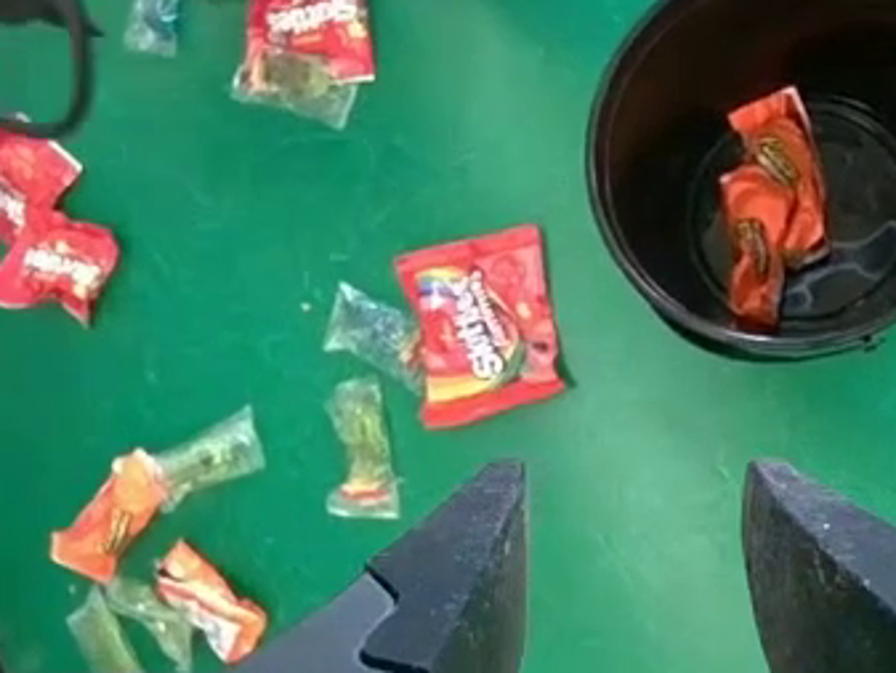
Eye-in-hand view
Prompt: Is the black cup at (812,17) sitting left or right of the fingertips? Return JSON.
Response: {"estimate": "right"}

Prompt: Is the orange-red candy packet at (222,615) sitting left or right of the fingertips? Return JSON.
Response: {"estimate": "left"}

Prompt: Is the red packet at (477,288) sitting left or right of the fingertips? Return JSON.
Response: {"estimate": "left"}

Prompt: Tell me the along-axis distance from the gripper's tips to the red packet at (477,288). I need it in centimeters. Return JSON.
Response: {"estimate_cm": 33.8}

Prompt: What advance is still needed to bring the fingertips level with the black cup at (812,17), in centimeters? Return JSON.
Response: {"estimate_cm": 27.5}

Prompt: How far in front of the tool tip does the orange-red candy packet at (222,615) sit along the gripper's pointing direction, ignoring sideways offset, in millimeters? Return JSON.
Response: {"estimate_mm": 300}

